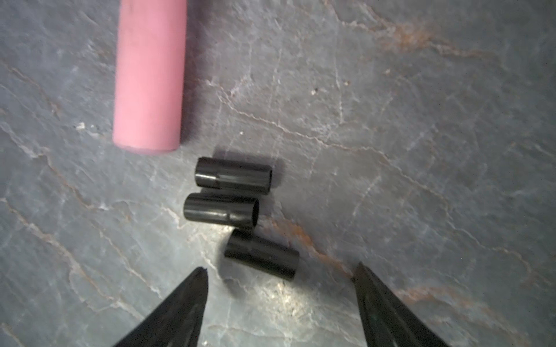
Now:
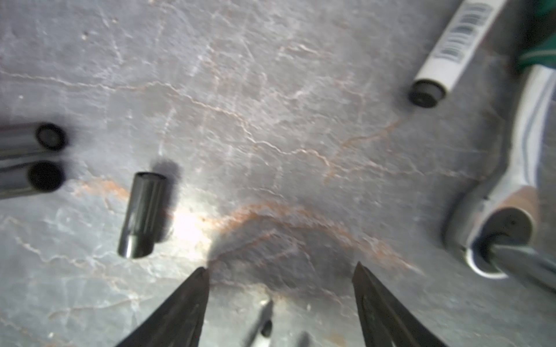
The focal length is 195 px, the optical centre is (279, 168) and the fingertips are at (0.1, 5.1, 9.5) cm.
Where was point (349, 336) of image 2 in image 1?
out of view
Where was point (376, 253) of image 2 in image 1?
out of view
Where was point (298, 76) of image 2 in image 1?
[523, 175]
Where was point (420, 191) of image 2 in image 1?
out of view
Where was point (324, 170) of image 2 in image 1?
[523, 276]
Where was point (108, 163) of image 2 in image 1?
[301, 210]
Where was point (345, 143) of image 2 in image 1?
[555, 255]
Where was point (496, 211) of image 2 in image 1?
out of view
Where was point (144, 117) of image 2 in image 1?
[348, 177]
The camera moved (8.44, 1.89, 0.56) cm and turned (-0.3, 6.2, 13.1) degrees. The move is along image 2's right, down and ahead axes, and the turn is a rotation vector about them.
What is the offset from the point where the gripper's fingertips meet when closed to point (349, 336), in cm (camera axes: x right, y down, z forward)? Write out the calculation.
Same point in image 1: out of view, so can't triangulate
Depth ≈ 10.1 cm
Right of the camera ≈ 3.6 cm
Down from the camera ≈ 8.1 cm
Offset = (right, down, depth) − fingertips = (3.6, 8.1, 10.1) − (0.1, 5.1, 9.5) = (3.5, 3.0, 0.6) cm
Would closing now pinch that exact spot? no
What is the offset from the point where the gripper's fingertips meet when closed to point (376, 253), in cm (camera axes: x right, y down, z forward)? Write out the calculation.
Same point in image 1: out of view, so can't triangulate
Depth ≈ 9.7 cm
Right of the camera ≈ 4.8 cm
Down from the camera ≈ 3.9 cm
Offset = (right, down, depth) − fingertips = (4.8, 3.9, 9.7) − (0.1, 5.1, 9.5) = (4.7, -1.2, 0.2) cm
Would closing now pinch that exact spot? maybe
